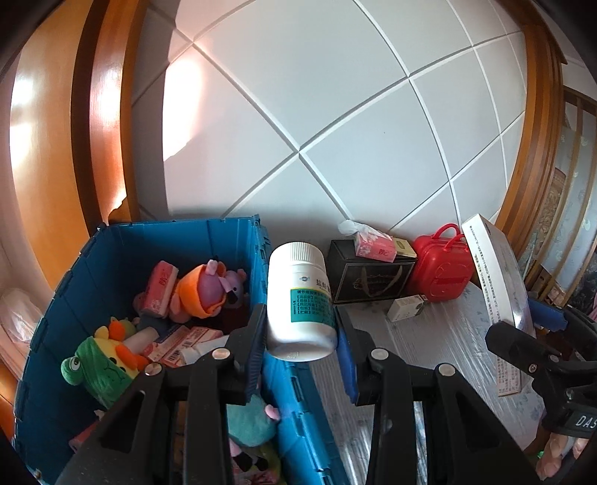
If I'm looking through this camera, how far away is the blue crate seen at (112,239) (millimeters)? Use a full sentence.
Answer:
In this image, the depth of the blue crate seen at (112,239) is roughly 422mm.
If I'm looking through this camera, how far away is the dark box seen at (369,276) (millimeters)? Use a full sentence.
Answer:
In this image, the depth of the dark box seen at (369,276) is roughly 675mm.
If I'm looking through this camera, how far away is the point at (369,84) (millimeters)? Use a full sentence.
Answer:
In this image, the depth of the point at (369,84) is roughly 476mm.
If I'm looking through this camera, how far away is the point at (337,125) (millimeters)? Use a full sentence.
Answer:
In this image, the depth of the point at (337,125) is roughly 536mm.
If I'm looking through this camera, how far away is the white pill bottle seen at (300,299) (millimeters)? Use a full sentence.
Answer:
In this image, the depth of the white pill bottle seen at (300,299) is roughly 103mm.
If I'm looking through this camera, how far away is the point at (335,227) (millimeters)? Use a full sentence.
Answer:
In this image, the depth of the point at (335,227) is roughly 719mm.
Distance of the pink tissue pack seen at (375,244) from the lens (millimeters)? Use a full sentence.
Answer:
From the lens, the pink tissue pack seen at (375,244) is about 622mm away.
